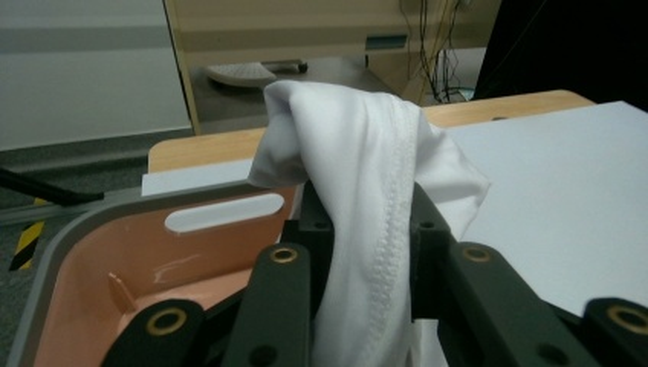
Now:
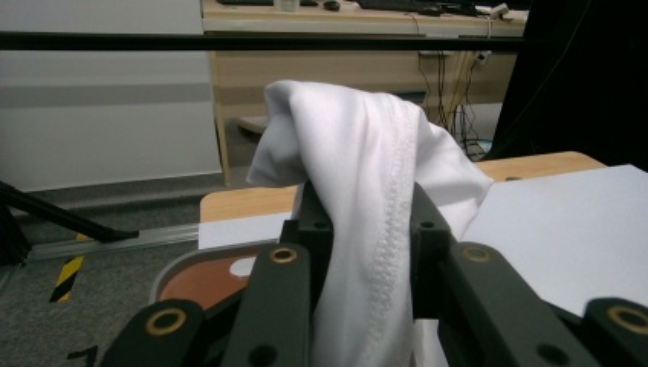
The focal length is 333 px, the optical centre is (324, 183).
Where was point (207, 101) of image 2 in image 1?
[167, 48]
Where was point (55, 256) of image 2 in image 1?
[11, 222]
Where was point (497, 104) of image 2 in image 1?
[481, 49]
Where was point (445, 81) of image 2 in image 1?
[427, 23]
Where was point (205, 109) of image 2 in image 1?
[167, 57]
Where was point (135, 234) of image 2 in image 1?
[99, 196]
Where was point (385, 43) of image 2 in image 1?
out of view
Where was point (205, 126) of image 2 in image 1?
[168, 76]
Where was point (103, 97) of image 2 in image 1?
[42, 42]
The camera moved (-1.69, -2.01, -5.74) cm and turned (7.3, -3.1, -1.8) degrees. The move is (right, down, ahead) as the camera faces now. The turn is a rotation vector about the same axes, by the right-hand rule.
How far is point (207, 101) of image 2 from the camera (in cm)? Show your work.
In image 1: (167, 48)
Lens distortion: small
Without the rotation = (167, 48) rotated by (-7.3, 3.1, 1.8) degrees = (198, 93)
Parallax in x = 198 - 207 = -9 px, too small to triangulate
Depth ≈ 133.9 cm
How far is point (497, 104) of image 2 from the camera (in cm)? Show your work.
In image 1: (481, 49)
Lens distortion: small
Without the rotation = (481, 49) rotated by (-7.3, 3.1, 1.8) degrees = (500, 98)
Parallax in y = 98 - 104 = -6 px, too small to triangulate
Depth ≈ 177.4 cm
